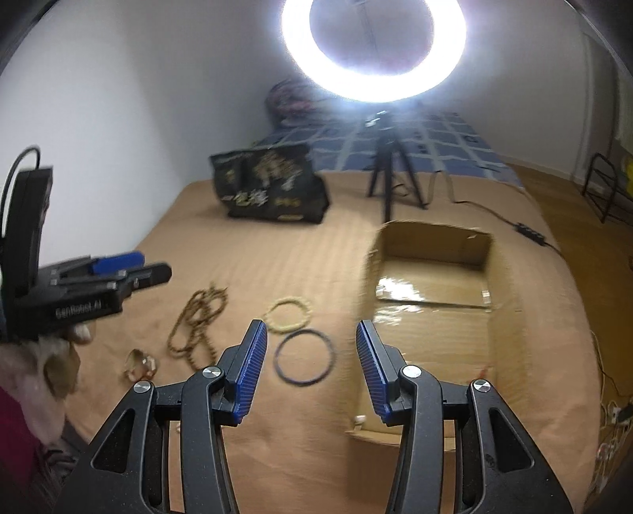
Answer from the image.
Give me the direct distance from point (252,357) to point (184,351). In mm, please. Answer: about 275 mm
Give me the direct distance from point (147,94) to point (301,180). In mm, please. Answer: about 561 mm
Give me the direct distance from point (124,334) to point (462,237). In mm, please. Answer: about 569 mm
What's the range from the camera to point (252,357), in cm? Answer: about 9.0 cm
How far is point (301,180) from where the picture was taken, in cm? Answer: about 40.2 cm
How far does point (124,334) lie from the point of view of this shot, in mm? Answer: about 331 mm
